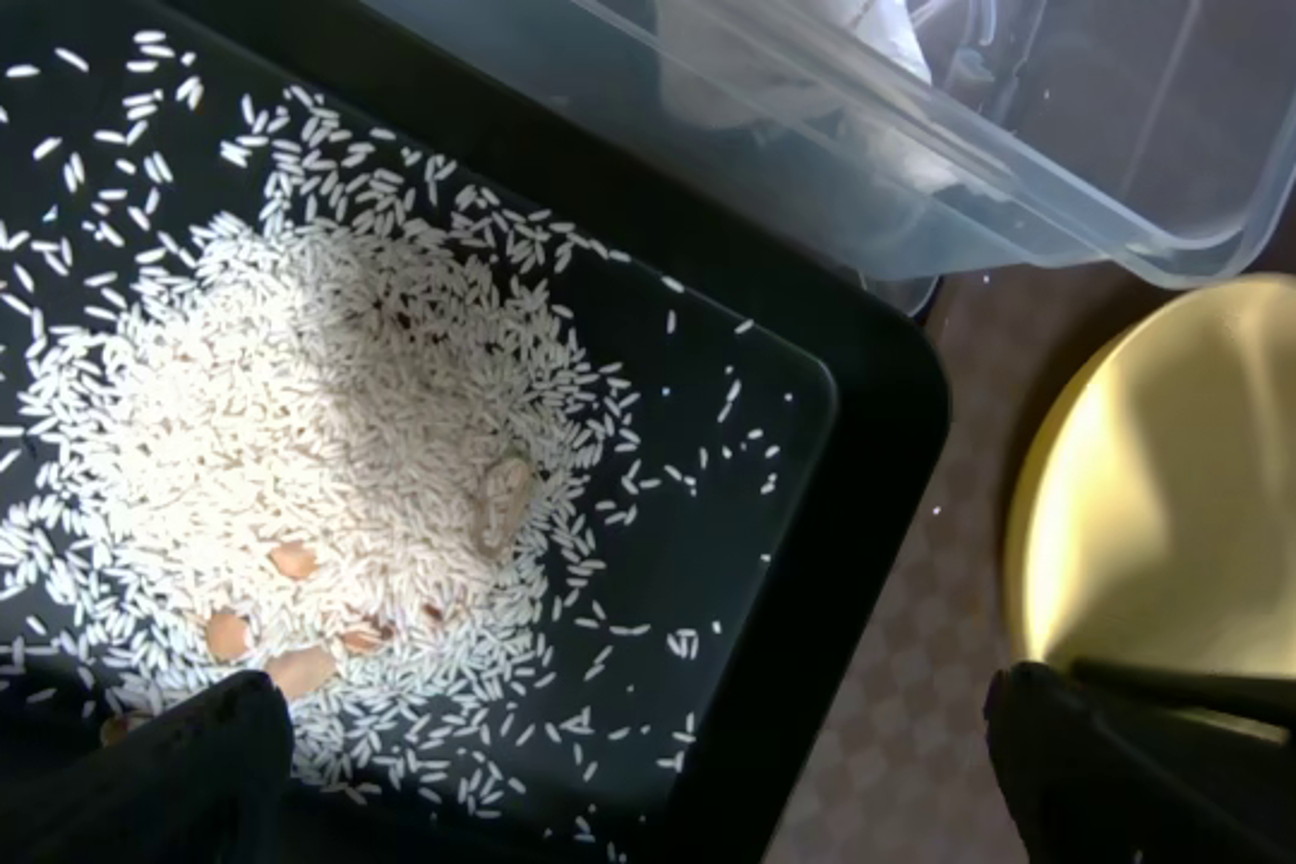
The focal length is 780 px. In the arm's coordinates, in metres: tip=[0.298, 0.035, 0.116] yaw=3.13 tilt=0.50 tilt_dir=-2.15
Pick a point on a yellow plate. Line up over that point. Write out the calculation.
Yellow plate: pixel (1206, 490)
Going straight down, the gripper lands at: (500, 541)
Offset right in the image ~ 0.250 m
Offset up in the image ~ 0.010 m
Image right, in the arm's axes = (cos(yaw), sin(yaw)) = (cos(3.13), sin(3.13)) = (-1.000, 0.012)
Image up, in the arm's axes = (-sin(yaw), cos(yaw)) = (-0.012, -1.000)
Move = offset right * image right + offset up * image up = 0.250 * (-1.000, 0.012) + 0.010 * (-0.012, -1.000) = (-0.250, -0.007) m
New position = tip + move = (0.298, 0.035) + (-0.250, -0.007) = (0.048, 0.028) m
Distance to move = sqrt((-0.250)**2 + (-0.007)**2) = 0.250 m
Lined up before moving (within 0.02 m)? 0.250 >= 0.02, so no
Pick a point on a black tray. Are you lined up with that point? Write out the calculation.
Black tray: pixel (330, 39)
Going straight down, the gripper lands at: (500, 541)
Offset right in the image ~ -0.042 m
Offset up in the image ~ 0.123 m
Image right, in the arm's axes = (cos(yaw), sin(yaw)) = (cos(3.13), sin(3.13)) = (-1.000, 0.012)
Image up, in the arm's axes = (-sin(yaw), cos(yaw)) = (-0.012, -1.000)
Move = offset right * image right + offset up * image up = -0.042 * (-1.000, 0.012) + 0.123 * (-0.012, -1.000) = (0.041, -0.124) m
New position = tip + move = (0.298, 0.035) + (0.041, -0.124) = (0.339, -0.089) m
Distance to move = sqrt(0.041**2 + (-0.124)**2) = 0.131 m
Lined up (within 0.02 m)? 0.131 >= 0.02, so no
